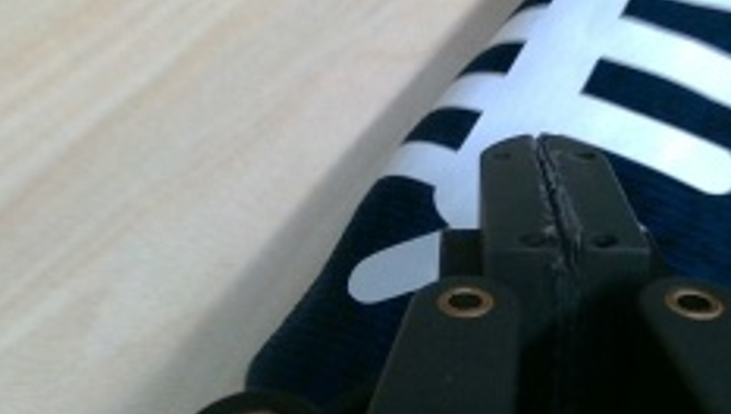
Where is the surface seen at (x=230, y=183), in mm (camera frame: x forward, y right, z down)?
(181, -33, -6)

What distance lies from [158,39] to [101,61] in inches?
0.60

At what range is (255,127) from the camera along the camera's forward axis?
0.187 meters

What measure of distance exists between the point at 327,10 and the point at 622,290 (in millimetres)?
146

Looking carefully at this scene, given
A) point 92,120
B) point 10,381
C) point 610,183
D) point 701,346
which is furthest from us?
point 92,120

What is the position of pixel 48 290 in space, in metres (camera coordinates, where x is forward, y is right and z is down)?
(0.171, -0.071, 0.018)

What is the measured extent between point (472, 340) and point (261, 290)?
11.2 centimetres

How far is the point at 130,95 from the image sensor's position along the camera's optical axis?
0.188 meters

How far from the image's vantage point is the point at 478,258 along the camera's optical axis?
0.090 meters

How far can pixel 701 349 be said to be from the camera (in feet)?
0.202

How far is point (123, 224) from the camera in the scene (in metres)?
0.176

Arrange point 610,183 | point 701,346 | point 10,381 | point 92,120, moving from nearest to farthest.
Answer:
point 701,346 → point 610,183 → point 10,381 → point 92,120

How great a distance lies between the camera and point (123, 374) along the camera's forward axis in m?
0.165

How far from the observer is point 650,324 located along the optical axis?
2.64 inches

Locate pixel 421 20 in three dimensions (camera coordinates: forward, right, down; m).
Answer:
(0.201, 0.017, -0.056)

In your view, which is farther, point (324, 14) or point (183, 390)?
point (324, 14)

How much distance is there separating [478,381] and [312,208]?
12.1 centimetres

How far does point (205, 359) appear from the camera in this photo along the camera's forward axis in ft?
0.546

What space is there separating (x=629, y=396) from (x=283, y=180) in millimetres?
120

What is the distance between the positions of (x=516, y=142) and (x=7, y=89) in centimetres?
14.0

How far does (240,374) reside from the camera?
16.5 centimetres

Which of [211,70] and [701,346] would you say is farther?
[211,70]

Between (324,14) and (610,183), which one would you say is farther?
(324,14)
